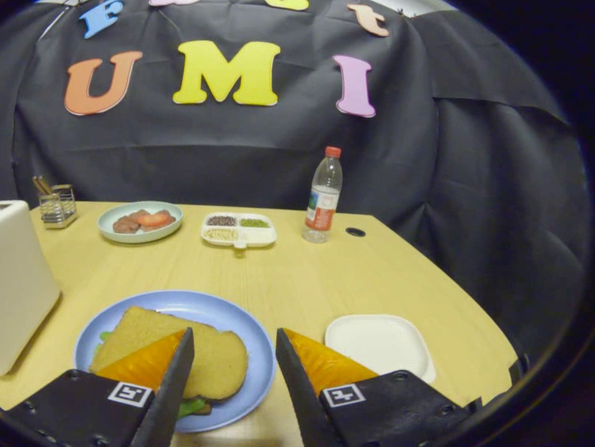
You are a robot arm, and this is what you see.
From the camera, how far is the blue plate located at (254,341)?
21.6 centimetres

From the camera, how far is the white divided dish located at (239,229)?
51.2 centimetres

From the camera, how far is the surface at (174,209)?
54.2 centimetres

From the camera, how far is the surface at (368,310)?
33.8 centimetres

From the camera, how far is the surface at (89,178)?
57.2 centimetres

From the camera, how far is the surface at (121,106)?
53.6 centimetres

